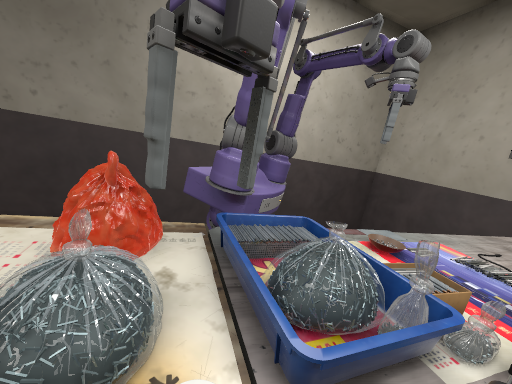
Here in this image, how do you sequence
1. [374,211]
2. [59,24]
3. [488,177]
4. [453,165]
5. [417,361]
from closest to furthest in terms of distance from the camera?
[417,361] < [59,24] < [488,177] < [453,165] < [374,211]

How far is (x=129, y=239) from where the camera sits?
37.4cm

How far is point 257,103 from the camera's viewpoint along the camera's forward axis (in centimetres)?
21.4

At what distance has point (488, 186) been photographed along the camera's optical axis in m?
2.055

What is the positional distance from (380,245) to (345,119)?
256.2 cm

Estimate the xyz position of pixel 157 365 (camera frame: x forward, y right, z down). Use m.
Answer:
(0.228, -0.101, 0.177)

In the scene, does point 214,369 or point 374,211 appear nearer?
point 214,369

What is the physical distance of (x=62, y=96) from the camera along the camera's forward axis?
1.882 meters

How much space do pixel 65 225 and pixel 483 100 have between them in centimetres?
320.3

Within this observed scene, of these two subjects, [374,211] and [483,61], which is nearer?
[483,61]

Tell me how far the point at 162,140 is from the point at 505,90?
308.3cm

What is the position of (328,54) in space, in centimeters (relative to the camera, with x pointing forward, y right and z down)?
(80.2, 26.0, -49.3)

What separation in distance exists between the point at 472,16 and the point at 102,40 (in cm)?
357.2

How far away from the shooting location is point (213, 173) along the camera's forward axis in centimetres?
69.9

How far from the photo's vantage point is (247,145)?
22.7cm

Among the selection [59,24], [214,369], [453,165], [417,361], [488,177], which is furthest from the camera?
[453,165]

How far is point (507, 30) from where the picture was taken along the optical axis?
80.09 inches

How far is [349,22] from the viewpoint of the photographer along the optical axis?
2.522 m

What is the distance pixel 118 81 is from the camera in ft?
6.492

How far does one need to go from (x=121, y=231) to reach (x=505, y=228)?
2841 mm

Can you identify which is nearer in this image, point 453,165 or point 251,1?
point 251,1

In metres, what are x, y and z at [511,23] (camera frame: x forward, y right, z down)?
(2.014, 2.300, -1.517)

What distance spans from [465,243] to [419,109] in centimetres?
246.1
